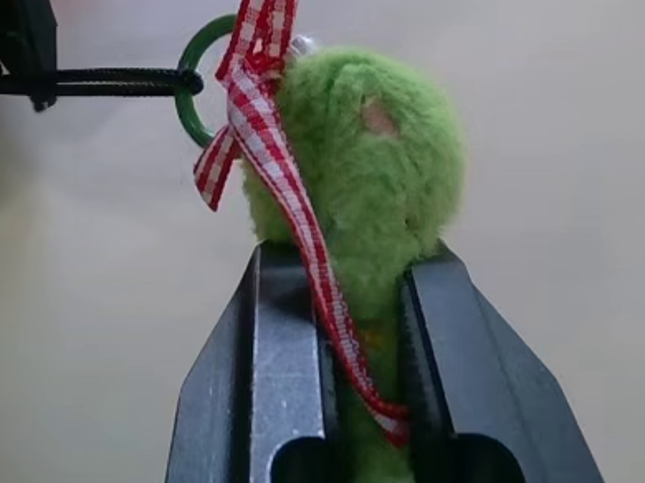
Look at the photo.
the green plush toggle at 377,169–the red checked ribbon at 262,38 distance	2.2 centimetres
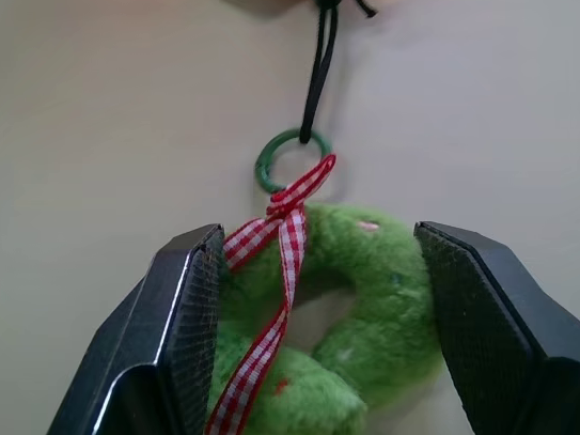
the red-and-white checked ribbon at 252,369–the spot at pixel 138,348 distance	3.2 centimetres
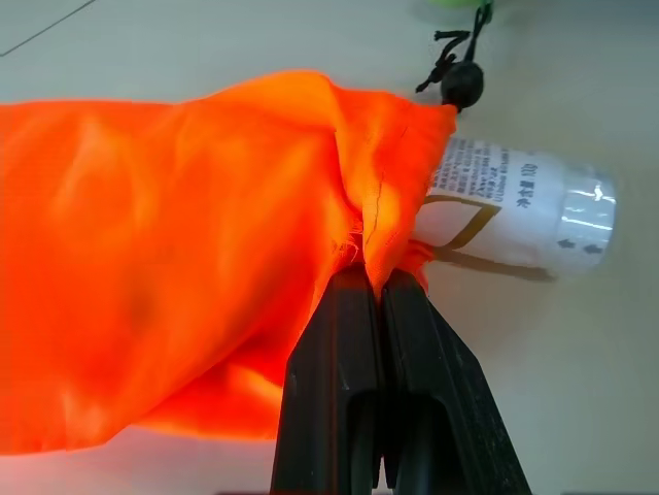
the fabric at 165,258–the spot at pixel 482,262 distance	10.2 centimetres
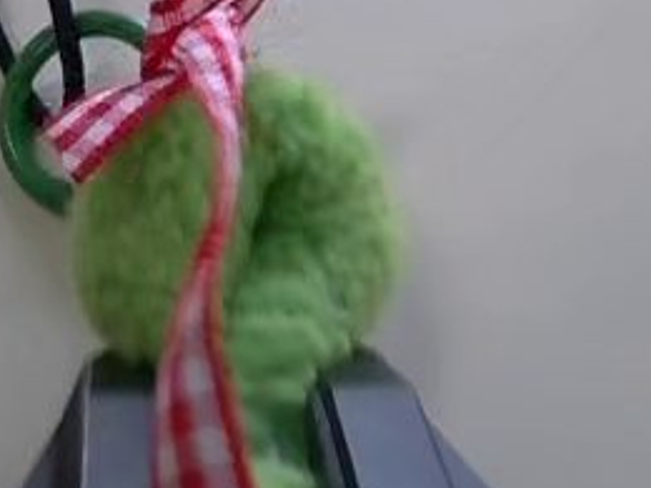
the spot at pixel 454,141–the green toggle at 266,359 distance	4.8 centimetres
